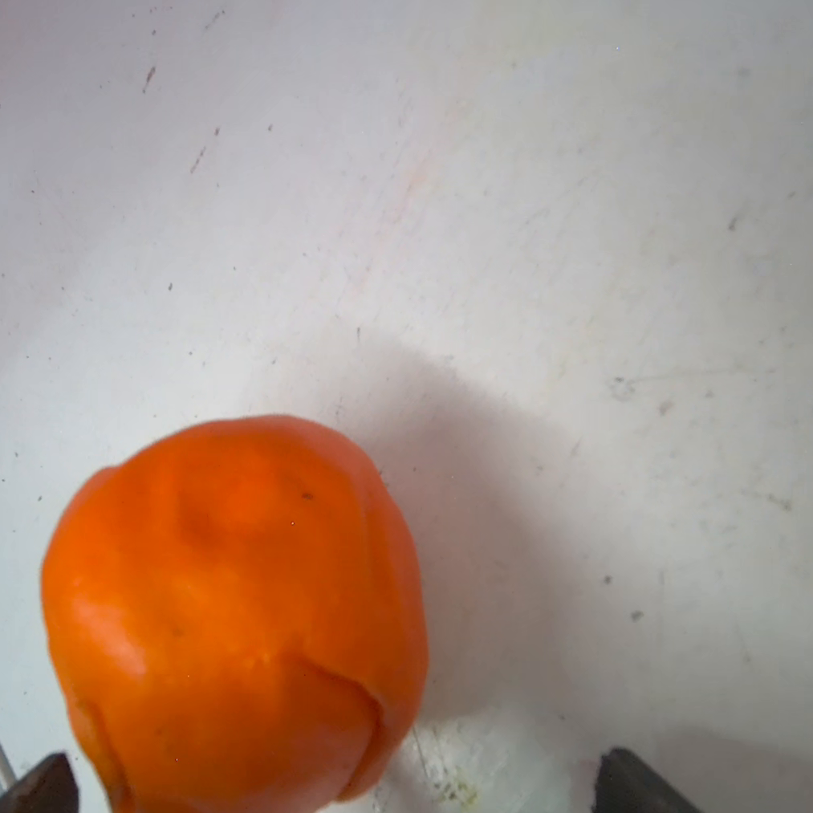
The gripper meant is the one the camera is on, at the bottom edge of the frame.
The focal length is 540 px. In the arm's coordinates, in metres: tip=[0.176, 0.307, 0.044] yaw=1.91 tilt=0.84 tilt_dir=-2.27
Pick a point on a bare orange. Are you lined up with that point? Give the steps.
Bare orange: at (240, 636)
Where the gripper would land if lowered vertically: (343, 782)
Gap right in the image ≈ 0.000 m
Gap up in the image ≈ 0.023 m
Image right, in the arm's axes = (cos(yaw), sin(yaw)) = (cos(1.91), sin(1.91)) = (-0.333, 0.943)
Image up, in the arm's axes = (-sin(yaw), cos(yaw)) = (-0.943, -0.333)
Move = gap right · image right + gap up · image up = 0.000 · (-0.333, 0.943) + 0.023 · (-0.943, -0.333) = (-0.022, -0.008) m
Goal = tip + move = (0.176, 0.307) + (-0.022, -0.008) = (0.154, 0.299) m
Length of the move = √((-0.022)² + (-0.008)²) = 0.023 m
Lined up (within 0.02 m)? 0.023 ≥ 0.02, so no
